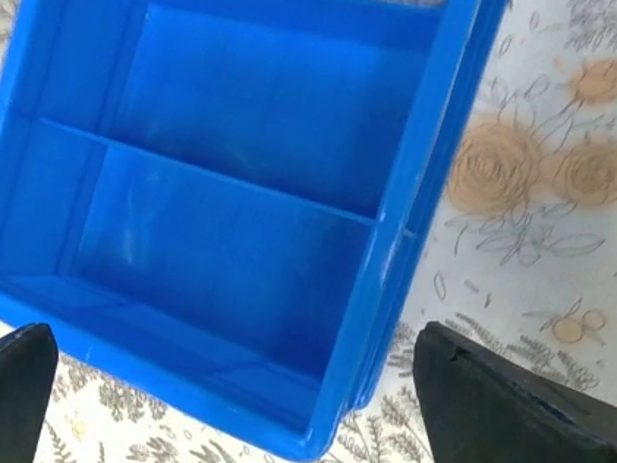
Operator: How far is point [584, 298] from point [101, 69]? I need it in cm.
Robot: roughly 25.8 cm
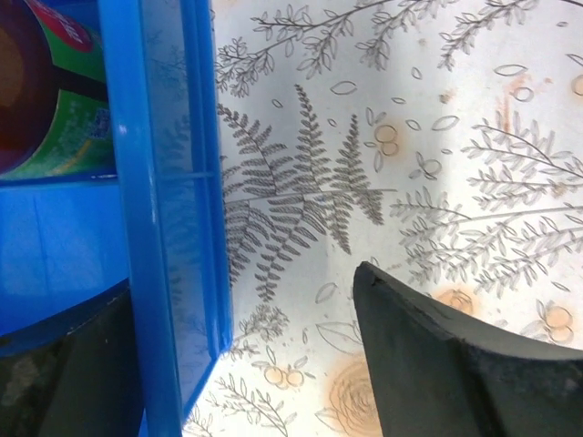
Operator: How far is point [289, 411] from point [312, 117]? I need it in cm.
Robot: roughly 14.1 cm
